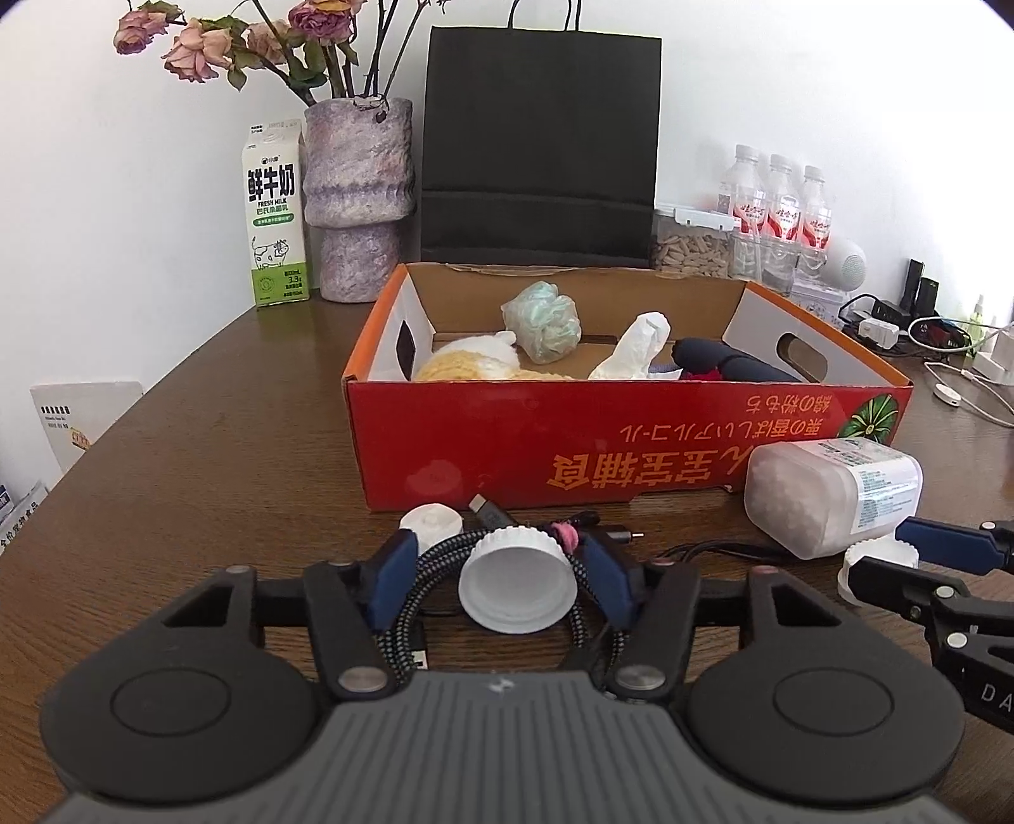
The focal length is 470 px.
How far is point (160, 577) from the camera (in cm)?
17.2
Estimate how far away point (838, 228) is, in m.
0.57
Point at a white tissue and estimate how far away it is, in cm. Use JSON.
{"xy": [642, 341], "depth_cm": 29.1}
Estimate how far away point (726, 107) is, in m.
0.49
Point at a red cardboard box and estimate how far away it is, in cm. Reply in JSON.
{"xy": [515, 442], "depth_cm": 20.3}
